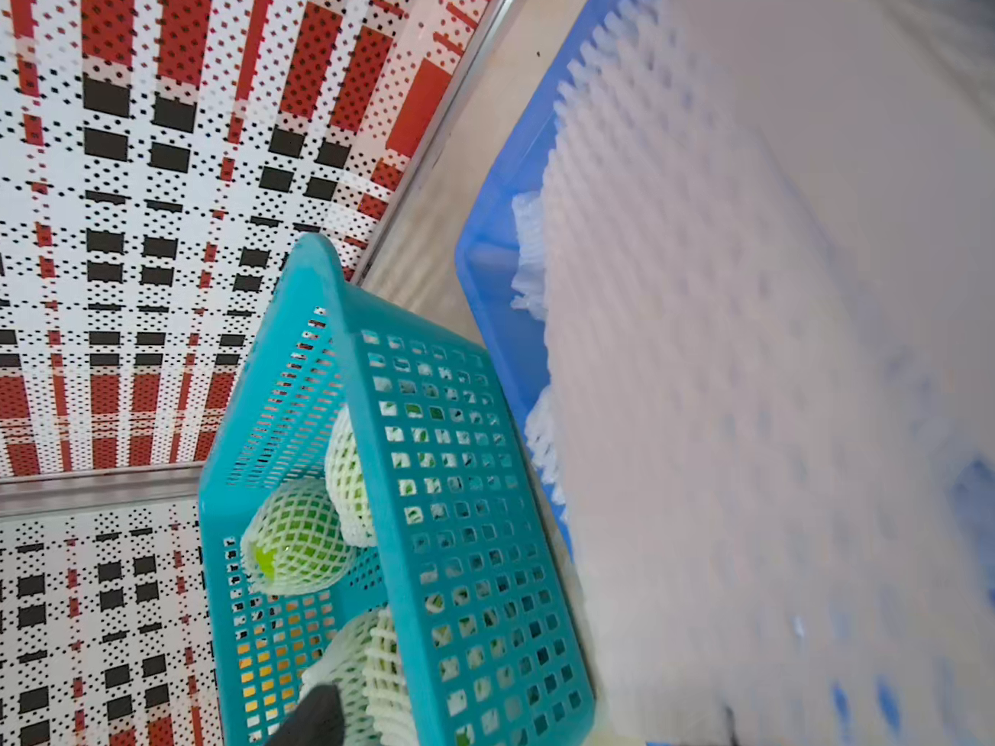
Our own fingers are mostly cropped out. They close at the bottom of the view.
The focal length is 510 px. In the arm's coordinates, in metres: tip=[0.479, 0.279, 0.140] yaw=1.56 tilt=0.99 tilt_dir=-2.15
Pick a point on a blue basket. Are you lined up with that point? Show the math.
Blue basket: pixel (463, 574)
Spot straight below the gripper: (592, 680)
Gap right in the image ≈ -0.092 m
Gap up in the image ≈ -0.002 m
Image right, in the arm's axes = (cos(yaw), sin(yaw)) = (cos(1.56), sin(1.56)) = (0.011, 1.000)
Image up, in the arm's axes = (-sin(yaw), cos(yaw)) = (-1.000, 0.011)
Move = gap right · image right + gap up · image up = -0.092 · (0.011, 1.000) + (-0.002) · (-1.000, 0.011) = (0.001, -0.092) m
New position = tip + move = (0.479, 0.279) + (0.001, -0.092) = (0.480, 0.187) m
Distance to move = √(0.001² + (-0.092)²) = 0.092 m
Lined up (within 0.02 m)? 0.092 ≥ 0.02, so no
